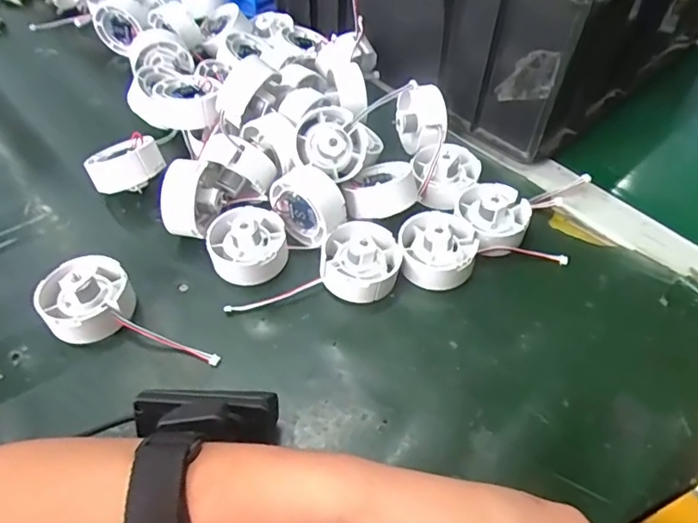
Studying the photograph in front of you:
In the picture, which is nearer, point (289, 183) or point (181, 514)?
point (181, 514)

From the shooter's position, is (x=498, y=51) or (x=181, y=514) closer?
(x=181, y=514)

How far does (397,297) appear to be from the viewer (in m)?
0.38

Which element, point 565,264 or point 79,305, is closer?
point 79,305

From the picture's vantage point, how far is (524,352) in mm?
349

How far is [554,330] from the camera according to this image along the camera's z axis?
0.36 meters

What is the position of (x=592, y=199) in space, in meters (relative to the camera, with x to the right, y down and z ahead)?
(0.197, -0.050, 0.439)

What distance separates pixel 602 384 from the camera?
0.33 metres

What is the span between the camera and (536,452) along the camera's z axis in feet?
1.00

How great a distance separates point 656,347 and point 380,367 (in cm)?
17.8

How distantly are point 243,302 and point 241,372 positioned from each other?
0.176ft

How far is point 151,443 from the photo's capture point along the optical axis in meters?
0.24

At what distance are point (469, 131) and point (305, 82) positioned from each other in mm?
148

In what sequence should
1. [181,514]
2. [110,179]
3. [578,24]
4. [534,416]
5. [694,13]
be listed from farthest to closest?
1. [694,13]
2. [110,179]
3. [578,24]
4. [534,416]
5. [181,514]

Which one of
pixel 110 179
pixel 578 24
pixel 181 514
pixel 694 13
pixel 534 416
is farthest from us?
pixel 694 13

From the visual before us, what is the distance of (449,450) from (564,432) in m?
0.07

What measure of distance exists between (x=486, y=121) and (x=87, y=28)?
0.44 metres

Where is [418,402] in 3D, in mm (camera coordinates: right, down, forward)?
(41, 84, 323)

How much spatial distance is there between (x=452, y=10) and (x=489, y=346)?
267 millimetres

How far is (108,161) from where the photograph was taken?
0.41 m

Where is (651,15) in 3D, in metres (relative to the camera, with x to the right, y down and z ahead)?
(0.250, -0.204, 0.450)

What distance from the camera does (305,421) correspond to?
31.3 centimetres

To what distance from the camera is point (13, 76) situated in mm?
570
